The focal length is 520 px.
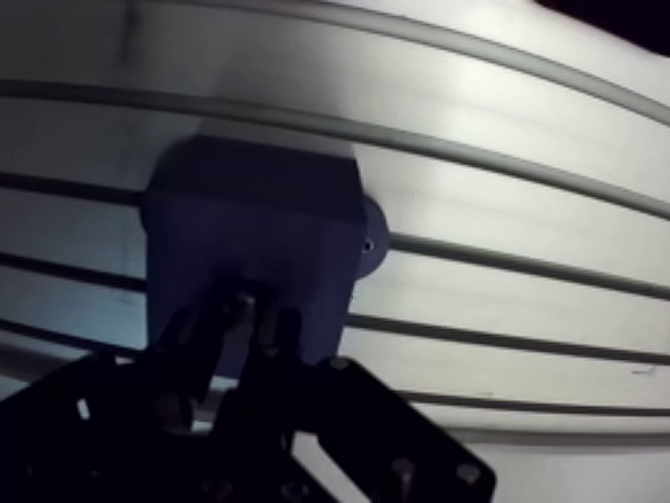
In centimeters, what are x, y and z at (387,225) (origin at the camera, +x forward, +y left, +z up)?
(24.0, -2.4, 1.2)

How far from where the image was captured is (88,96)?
217 mm

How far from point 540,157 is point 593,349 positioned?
5.56 inches

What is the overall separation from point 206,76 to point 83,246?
0.113m

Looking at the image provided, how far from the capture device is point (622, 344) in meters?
0.287

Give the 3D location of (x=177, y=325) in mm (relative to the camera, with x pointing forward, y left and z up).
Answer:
(155, 50, -23)

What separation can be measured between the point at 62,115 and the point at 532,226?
0.787 feet

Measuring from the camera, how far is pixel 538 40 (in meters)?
0.204

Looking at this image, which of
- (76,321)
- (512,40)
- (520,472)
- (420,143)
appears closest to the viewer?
(512,40)

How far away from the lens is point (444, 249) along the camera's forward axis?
0.851 feet

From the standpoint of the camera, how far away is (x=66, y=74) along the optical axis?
0.674 feet

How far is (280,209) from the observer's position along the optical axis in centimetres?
16.4

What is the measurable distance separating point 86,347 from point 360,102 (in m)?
0.214

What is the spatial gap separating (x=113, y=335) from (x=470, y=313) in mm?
203

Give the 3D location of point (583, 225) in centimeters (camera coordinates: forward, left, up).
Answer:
(24.7, -13.1, 1.4)

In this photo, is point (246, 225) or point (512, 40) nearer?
point (246, 225)

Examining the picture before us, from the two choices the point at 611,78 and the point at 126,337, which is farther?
the point at 126,337

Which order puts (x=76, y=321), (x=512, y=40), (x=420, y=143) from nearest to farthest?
(x=512, y=40), (x=420, y=143), (x=76, y=321)

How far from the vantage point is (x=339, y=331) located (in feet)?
0.607

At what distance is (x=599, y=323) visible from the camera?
0.278 m

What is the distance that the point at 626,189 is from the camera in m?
0.244

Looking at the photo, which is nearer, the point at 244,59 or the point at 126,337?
the point at 244,59

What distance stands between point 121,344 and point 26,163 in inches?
4.64
